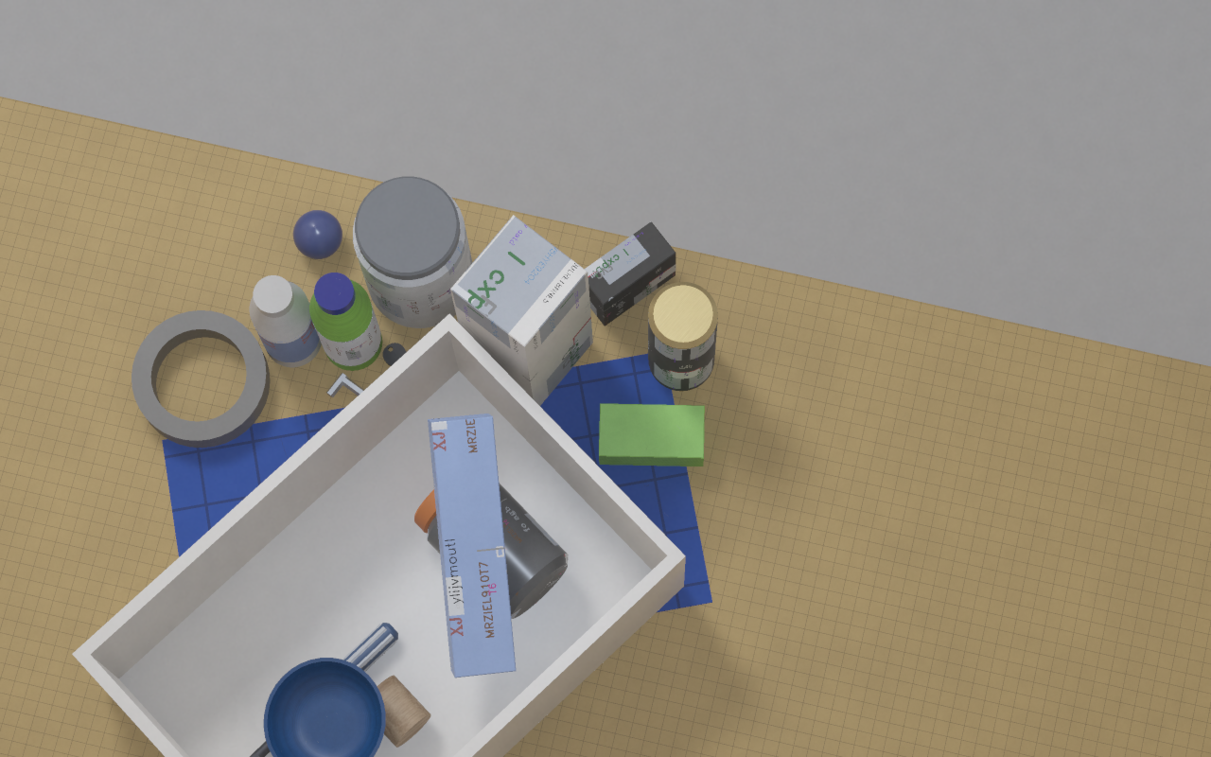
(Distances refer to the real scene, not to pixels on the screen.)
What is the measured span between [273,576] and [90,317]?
10.43 inches

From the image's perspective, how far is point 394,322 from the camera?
2283 millimetres

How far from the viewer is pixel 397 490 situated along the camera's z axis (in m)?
2.250

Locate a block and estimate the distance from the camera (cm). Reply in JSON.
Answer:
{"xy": [651, 434], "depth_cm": 223.0}

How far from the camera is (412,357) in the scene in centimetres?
215.7

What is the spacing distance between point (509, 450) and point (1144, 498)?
50.4 cm

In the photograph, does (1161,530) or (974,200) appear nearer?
(1161,530)

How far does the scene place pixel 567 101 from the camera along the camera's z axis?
3.239m

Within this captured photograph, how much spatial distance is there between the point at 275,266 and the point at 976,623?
63.1 centimetres

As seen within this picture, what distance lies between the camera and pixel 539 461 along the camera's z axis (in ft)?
7.396

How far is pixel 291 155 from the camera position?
322.7 cm

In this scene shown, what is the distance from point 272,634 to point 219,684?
0.186 feet

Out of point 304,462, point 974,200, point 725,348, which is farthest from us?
point 974,200

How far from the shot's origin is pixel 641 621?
220.2 centimetres

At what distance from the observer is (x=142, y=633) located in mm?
2165

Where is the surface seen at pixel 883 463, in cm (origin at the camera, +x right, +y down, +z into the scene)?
(22.0, 6.7, 225.4)

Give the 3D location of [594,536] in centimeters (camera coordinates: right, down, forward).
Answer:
(-0.9, 12.4, 223.8)

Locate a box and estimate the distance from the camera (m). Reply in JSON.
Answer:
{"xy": [630, 272], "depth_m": 2.233}
